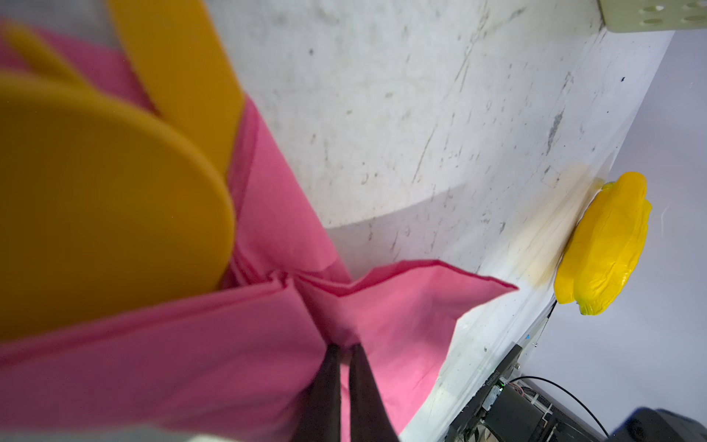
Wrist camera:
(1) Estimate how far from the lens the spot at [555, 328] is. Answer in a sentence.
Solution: The depth of the spot at [555, 328] is 569mm.
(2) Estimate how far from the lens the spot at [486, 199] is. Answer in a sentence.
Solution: The depth of the spot at [486, 199] is 141mm.
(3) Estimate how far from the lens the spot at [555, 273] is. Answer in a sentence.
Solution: The depth of the spot at [555, 273] is 407mm.
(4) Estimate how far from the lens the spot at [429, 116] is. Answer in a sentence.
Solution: The depth of the spot at [429, 116] is 87mm.
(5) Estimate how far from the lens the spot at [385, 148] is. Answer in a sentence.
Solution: The depth of the spot at [385, 148] is 79mm.
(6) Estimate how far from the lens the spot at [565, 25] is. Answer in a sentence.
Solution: The depth of the spot at [565, 25] is 126mm.
